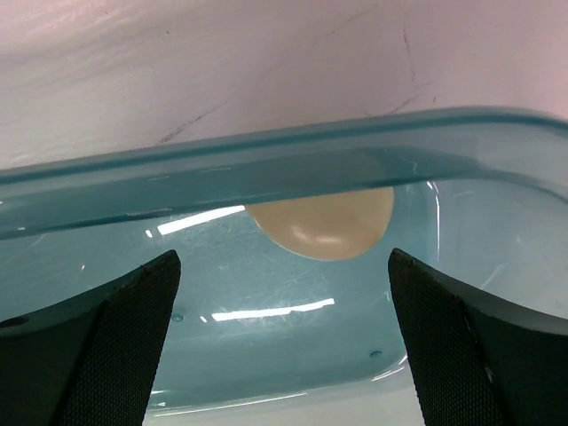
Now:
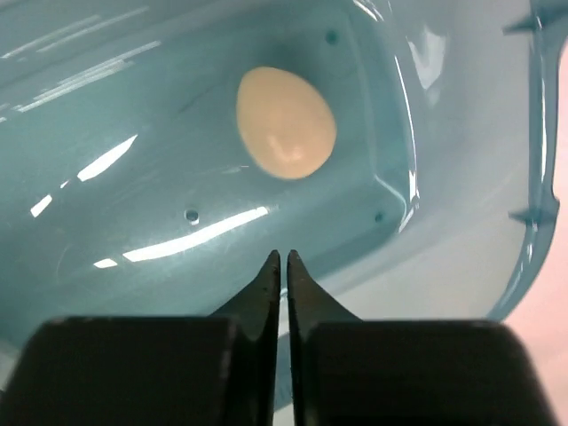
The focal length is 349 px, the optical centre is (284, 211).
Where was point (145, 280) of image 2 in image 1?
hidden
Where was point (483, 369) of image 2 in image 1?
on the gripper
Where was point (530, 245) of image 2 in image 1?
out of view
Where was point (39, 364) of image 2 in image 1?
on the gripper
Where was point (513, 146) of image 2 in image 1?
out of view
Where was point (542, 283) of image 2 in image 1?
out of view
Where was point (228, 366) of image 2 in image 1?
on the gripper
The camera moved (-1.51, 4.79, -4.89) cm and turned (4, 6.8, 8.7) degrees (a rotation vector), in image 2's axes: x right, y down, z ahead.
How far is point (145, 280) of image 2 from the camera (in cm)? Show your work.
In image 1: hidden, so can't triangulate
Depth ≈ 23.2 cm
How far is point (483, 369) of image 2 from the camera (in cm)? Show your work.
In image 1: it moves with the camera, so can't triangulate
Depth ≈ 3.2 cm
